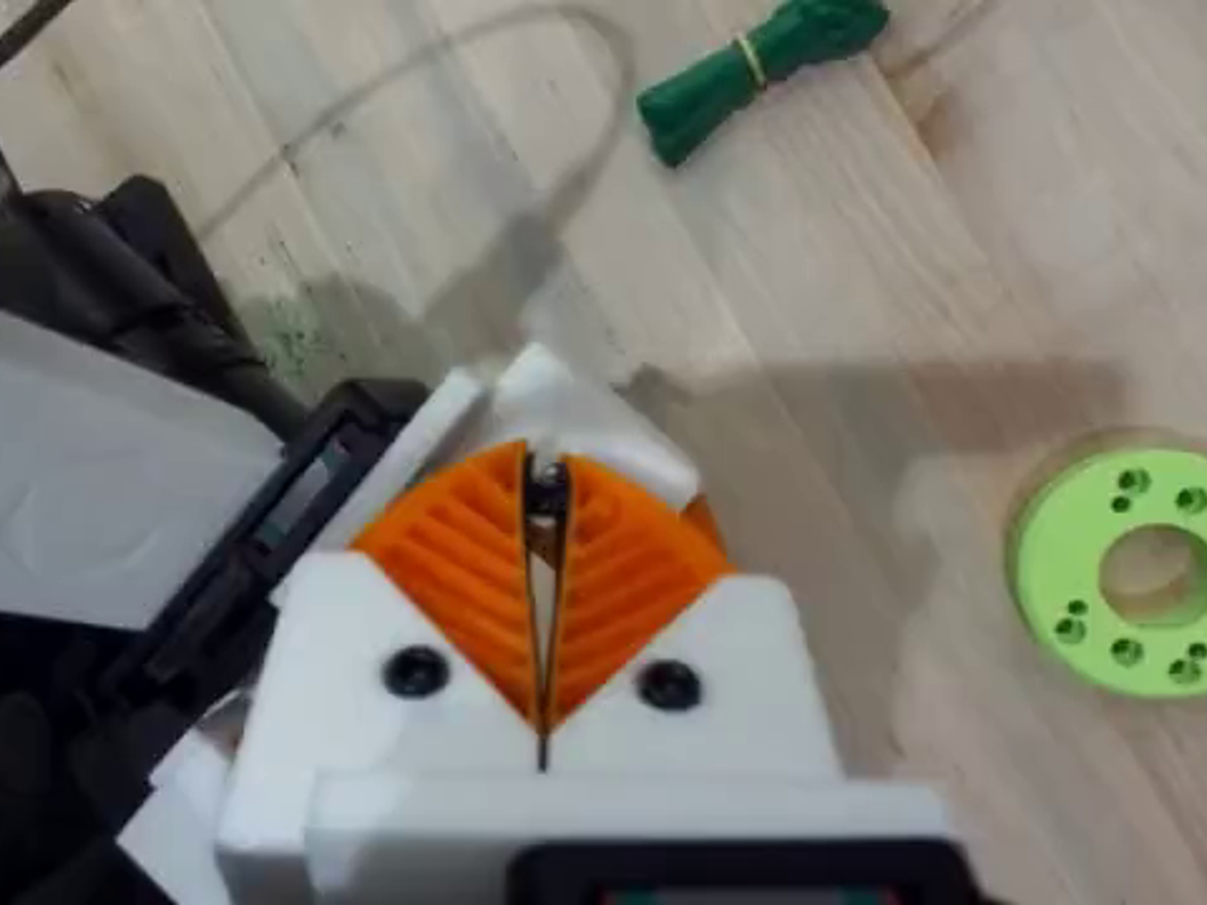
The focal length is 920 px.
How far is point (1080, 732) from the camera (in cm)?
34.9
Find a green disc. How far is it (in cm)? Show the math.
Location: (1173, 654)
Opposite edges: (1154, 448), (1154, 695)
Apparent size = 695 − 448 = 247 px
Real size ≈ 8.7 cm
Distance = focal length × real size / apparent size = 920 × 8.7 / 247 = 32.4 cm
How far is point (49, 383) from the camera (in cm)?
17.0
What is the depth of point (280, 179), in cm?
41.9
